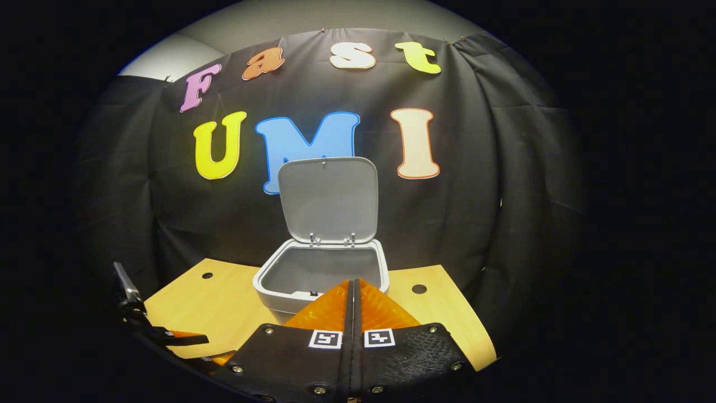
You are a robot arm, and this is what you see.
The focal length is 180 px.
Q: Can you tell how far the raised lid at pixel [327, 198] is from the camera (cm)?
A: 35.3
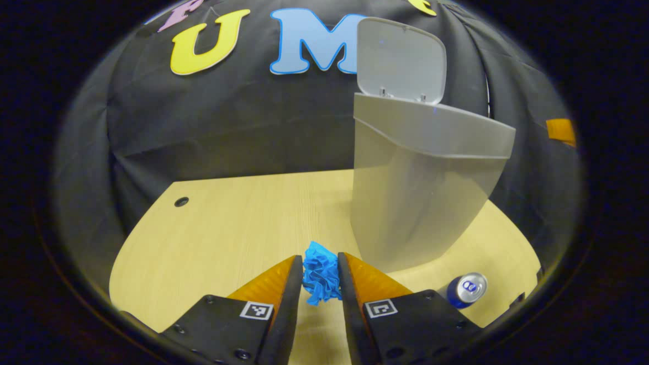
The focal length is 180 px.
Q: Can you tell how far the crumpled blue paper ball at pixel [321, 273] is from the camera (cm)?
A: 12.5
